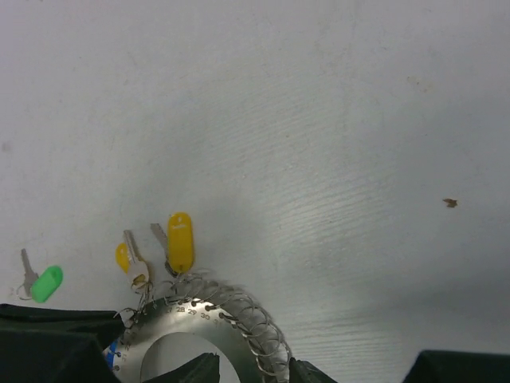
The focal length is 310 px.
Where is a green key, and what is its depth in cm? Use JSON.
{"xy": [49, 282], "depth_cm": 31.8}
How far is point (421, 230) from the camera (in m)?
0.174
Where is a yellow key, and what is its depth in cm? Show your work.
Location: (181, 251)
Edge pixels: (179, 212), (181, 272)
Apparent size = sqrt((181 - 179)^2 + (272 - 212)^2) = 60 px
Actual size: about 4.6 cm
Depth = focal length * actual size / apparent size = 310 * 4.6 / 60 = 23.8 cm
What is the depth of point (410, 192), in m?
0.177
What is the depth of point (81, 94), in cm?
30.6
